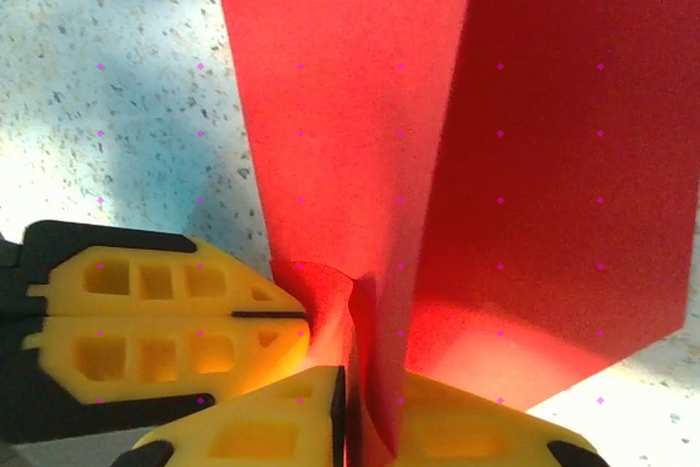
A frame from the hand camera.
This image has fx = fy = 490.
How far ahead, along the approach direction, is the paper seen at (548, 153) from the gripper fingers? around 1.6 centimeters
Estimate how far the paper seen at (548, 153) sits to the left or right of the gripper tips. right by 3.5 centimeters
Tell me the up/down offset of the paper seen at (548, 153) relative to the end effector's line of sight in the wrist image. up by 4.2 centimeters
